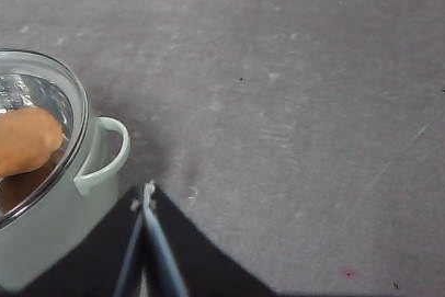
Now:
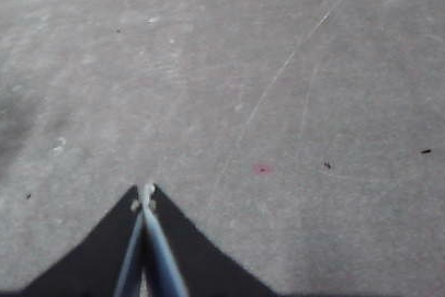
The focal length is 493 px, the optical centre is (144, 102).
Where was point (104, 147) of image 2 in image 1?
[229, 209]
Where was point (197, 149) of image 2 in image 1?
[301, 237]
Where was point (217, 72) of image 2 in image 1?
[324, 161]
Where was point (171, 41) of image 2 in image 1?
[287, 109]
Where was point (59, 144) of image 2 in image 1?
[193, 193]
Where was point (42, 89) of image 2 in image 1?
[176, 127]
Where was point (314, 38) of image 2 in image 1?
[409, 152]
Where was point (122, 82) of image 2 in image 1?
[244, 144]
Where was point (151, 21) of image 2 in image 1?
[271, 77]
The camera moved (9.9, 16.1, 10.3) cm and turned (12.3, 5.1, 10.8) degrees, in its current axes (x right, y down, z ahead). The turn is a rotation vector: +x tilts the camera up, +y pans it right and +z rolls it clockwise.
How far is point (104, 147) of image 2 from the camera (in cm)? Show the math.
In image 1: (229, 209)
Lens distortion: small
Corrected for the turn = (229, 209) rotated by (-12.3, -5.1, -10.8) degrees = (219, 309)
Shift in y = 309 - 147 = 162 px
Pixels from centre = 309 - 102 = 207 px
Depth = (focal length × move down - pixels from centre × move ahead) / shift = (493 × 16.1 - 207 × 10.3) / 162 = (7937.3 - 2132.1) / 162 = 5805.2 / 162 = 35.8 cm
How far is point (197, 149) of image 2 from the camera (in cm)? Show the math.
In image 1: (301, 237)
Lens distortion: small
Corrected for the turn = (301, 237) rotated by (-12.3, -5.1, -10.8) degrees = (298, 323)
Shift in y = 323 - 149 = 174 px
Pixels from centre = 323 - 102 = 221 px
Depth = (focal length × move down - pixels from centre × move ahead) / shift = (493 × 16.1 - 221 × 10.3) / 174 = (7937.3 - 2276.3) / 174 = 5661 / 174 = 32.5 cm
